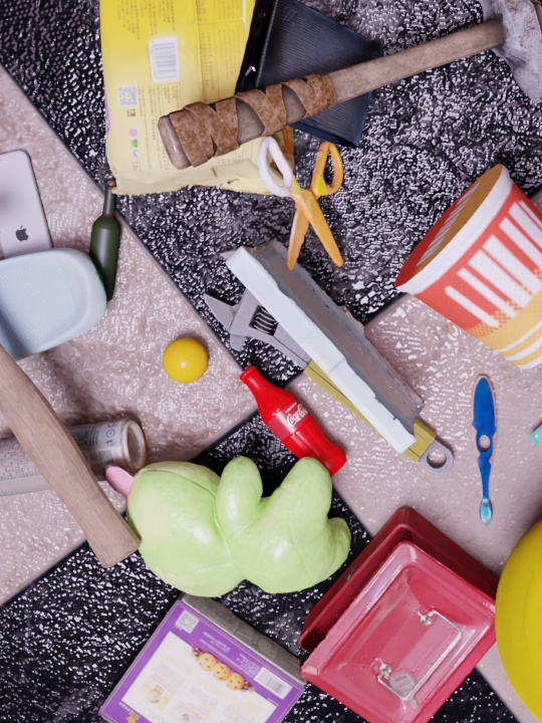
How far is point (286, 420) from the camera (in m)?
0.792
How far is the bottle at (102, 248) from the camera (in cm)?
80.7
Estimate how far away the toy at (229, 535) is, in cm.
79.2
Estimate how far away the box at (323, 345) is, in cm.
74.2
